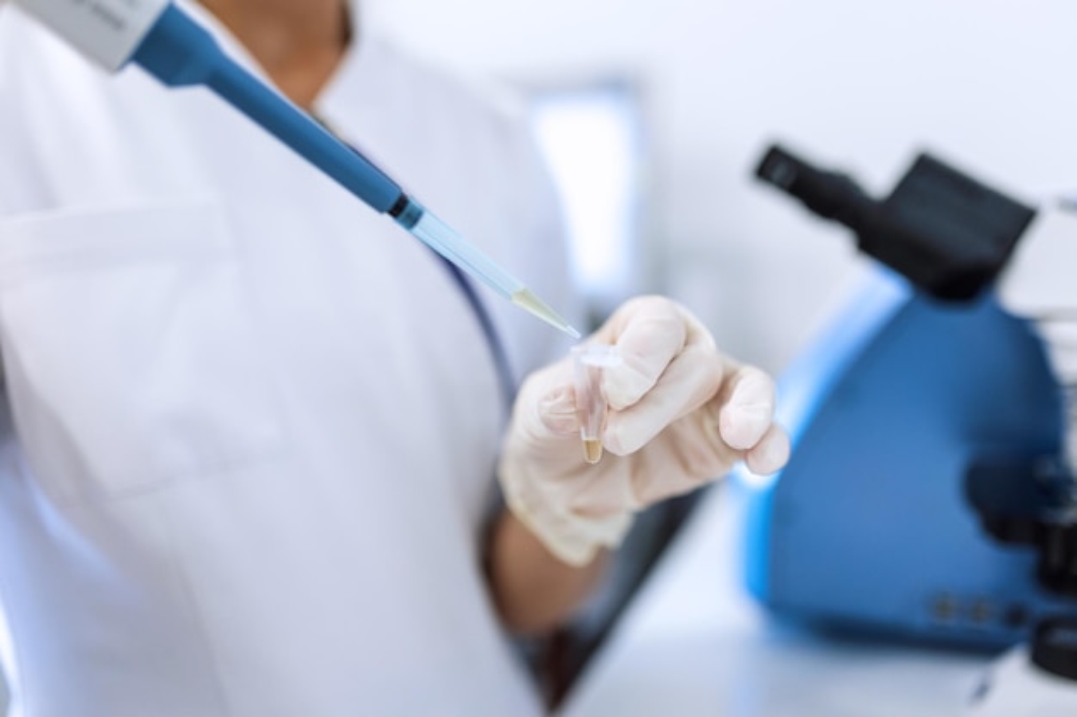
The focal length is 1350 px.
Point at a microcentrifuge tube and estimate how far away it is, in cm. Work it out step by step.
Position in the image: (592, 394)
Edge pixels: (590, 461), (594, 344)
Size in the image = sqrt((594 - 590)**2 + (461 - 344)**2) = 117 px
Real size ~ 3.8 cm
Depth = focal length * real size / size in the image = 1350 * 3.8 / 117 = 43.8 cm
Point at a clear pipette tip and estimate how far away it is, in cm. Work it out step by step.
Position in the image: (477, 263)
Edge pixels: (401, 210), (578, 337)
Size in the image = sqrt((578 - 401)**2 + (337 - 210)**2) = 218 px
Real size ~ 7.3 cm
Depth = focal length * real size / size in the image = 1350 * 7.3 / 218 = 45.2 cm
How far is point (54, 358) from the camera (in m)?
0.51
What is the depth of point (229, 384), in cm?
54.6
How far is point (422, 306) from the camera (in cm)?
61.7
